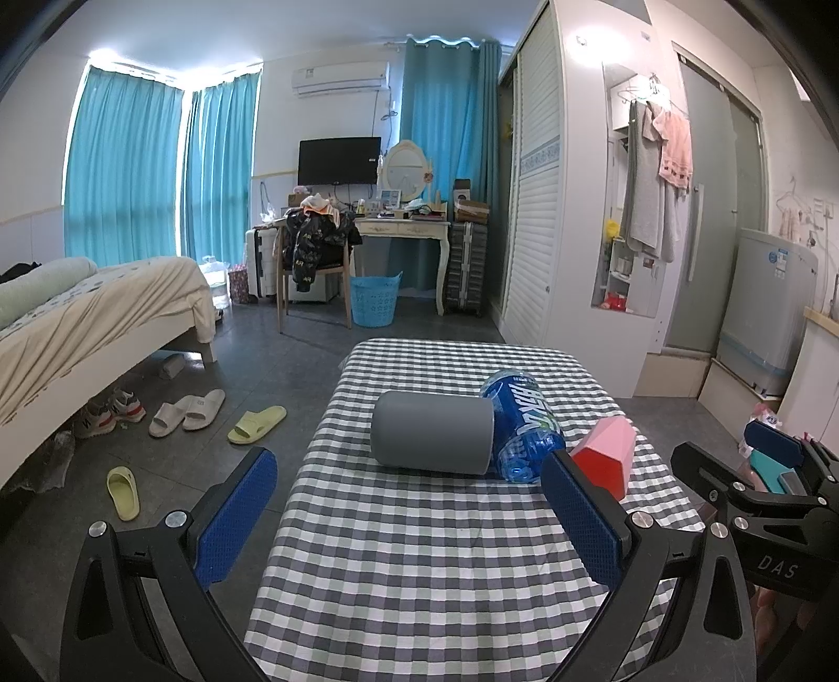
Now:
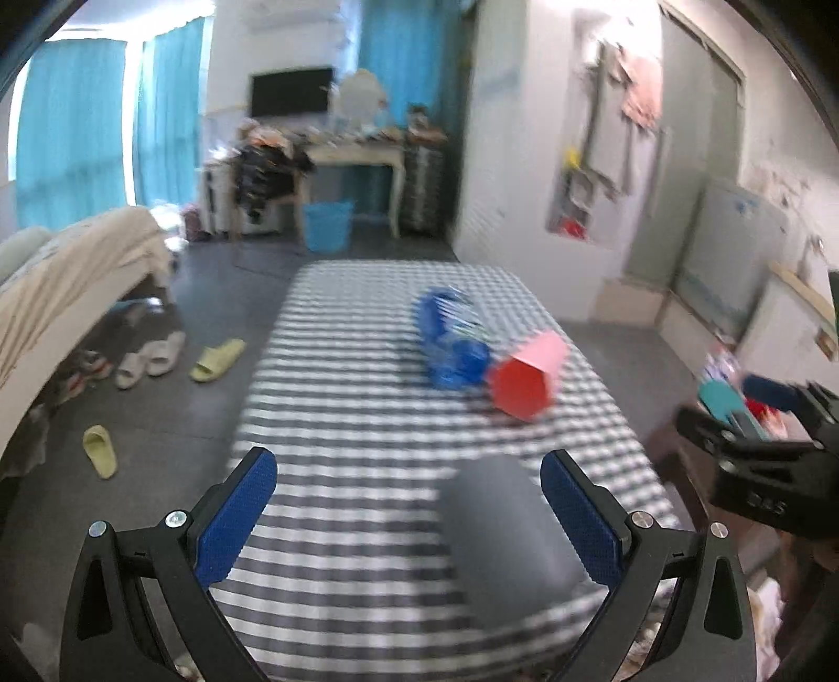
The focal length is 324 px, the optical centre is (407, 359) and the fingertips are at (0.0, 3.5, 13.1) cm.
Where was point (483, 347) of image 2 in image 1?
[556, 436]
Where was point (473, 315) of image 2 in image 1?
[544, 400]
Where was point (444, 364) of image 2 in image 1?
[517, 455]
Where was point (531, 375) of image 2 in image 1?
[607, 465]
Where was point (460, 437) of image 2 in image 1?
[529, 533]
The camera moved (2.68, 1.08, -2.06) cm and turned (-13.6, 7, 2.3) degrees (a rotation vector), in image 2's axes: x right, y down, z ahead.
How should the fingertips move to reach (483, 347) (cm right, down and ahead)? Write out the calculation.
Match in image 1: (556, 436)
Lens distortion: too large to triangulate
Depth ≈ 29.1 cm
Right of the camera = (x - centre x) * depth / focal length = (483 - 407) * 29.1 / 324 = 6.8 cm
Down from the camera = (y - centre y) * depth / focal length = (347 - 359) * 29.1 / 324 = -1.1 cm
Offset = (right, down, depth) - fingertips = (6.8, -1.1, 29.1) - (0.0, 3.5, 13.1) = (6.8, -4.6, 16.0) cm
Between the fingers? no
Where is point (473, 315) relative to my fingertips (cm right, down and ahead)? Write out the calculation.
Match in image 1: (544, 400)
Lens distortion: too large to triangulate
Depth ≈ 32.2 cm
Right of the camera = (x - centre x) * depth / focal length = (473 - 407) * 32.2 / 324 = 6.6 cm
Down from the camera = (y - centre y) * depth / focal length = (315 - 359) * 32.2 / 324 = -4.4 cm
Offset = (right, down, depth) - fingertips = (6.6, -4.4, 32.2) - (0.0, 3.5, 13.1) = (6.6, -7.9, 19.1) cm
Between the fingers? no
